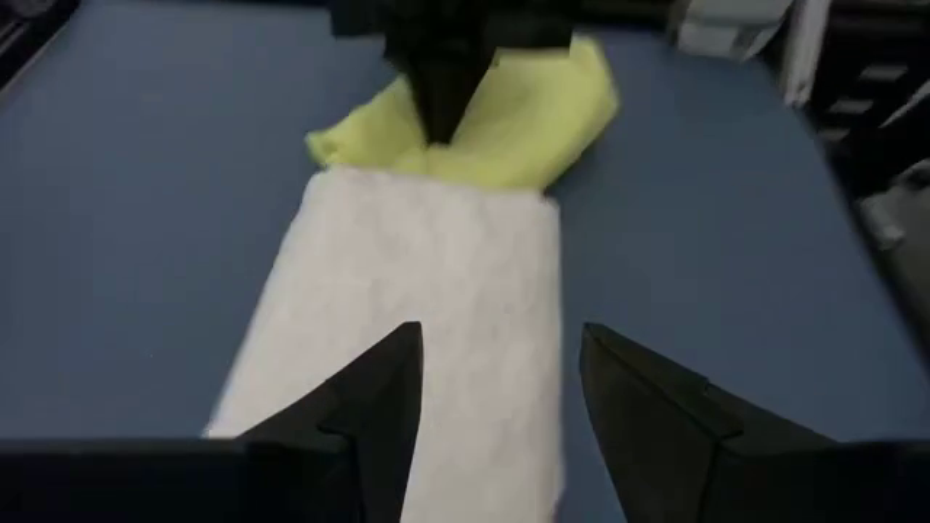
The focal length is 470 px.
Quick one: in the hand's frame, is the yellow garment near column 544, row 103 up or down from the tool line, and how far?
A. 5 centimetres up
B. 5 centimetres down
A. 5 centimetres up
How far forward is the white cloth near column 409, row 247, measured from the fingertips along where the gripper points?
A. 15 centimetres
B. 24 centimetres
A. 15 centimetres
gripper has to go left to reach the white cloth?
A. Yes
B. No
A. Yes
Left or right of the claw is the yellow garment?
A. right
B. left
A. right
